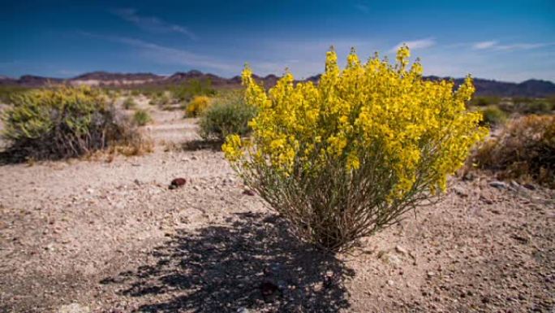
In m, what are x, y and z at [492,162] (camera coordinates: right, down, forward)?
(3.82, 0.10, 6.07)

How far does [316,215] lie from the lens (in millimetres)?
3223

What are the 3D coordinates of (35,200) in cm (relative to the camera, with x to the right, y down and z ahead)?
(-349, 63, 493)

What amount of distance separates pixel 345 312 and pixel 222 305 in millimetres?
985

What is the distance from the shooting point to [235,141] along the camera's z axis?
2.74 meters

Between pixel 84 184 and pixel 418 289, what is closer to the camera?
pixel 418 289

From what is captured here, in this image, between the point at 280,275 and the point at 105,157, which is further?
the point at 105,157

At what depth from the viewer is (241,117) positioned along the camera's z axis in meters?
8.97

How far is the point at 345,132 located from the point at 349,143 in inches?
4.8

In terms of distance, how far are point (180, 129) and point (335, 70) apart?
8905mm

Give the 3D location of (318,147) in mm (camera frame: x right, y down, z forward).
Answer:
(350, -76, 2924)

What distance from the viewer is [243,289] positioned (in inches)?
117

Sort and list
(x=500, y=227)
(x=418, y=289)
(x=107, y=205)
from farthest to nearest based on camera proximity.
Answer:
(x=107, y=205) → (x=500, y=227) → (x=418, y=289)

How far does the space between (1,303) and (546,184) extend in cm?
668

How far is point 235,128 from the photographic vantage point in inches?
353

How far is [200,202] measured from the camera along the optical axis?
4789 mm

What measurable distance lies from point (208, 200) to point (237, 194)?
43cm

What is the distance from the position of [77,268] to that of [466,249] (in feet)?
12.7

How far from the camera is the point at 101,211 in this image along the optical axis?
4.50 metres

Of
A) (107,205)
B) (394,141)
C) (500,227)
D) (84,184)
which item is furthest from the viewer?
(84,184)

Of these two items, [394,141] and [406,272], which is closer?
[394,141]

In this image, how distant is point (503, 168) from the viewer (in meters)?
5.97

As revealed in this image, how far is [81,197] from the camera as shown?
504 centimetres
